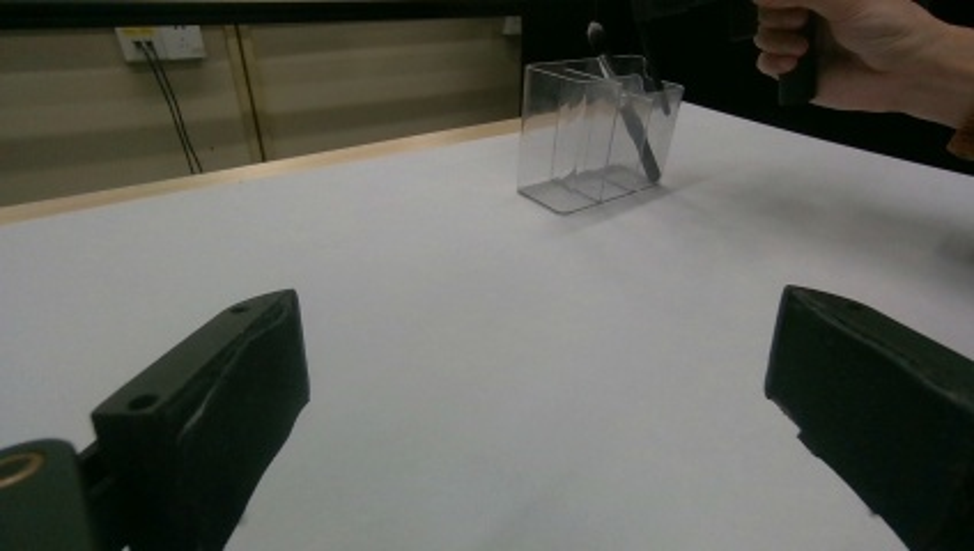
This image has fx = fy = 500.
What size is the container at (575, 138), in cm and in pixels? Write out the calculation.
Real span ≈ 12.0 cm
Opposite edges: (596, 203), (605, 61)
Span in the image = √((605 − 596)² + (203 − 61)²) = 142 px
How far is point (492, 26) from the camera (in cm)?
168.1
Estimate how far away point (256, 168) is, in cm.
49.6
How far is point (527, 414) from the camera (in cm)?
21.8
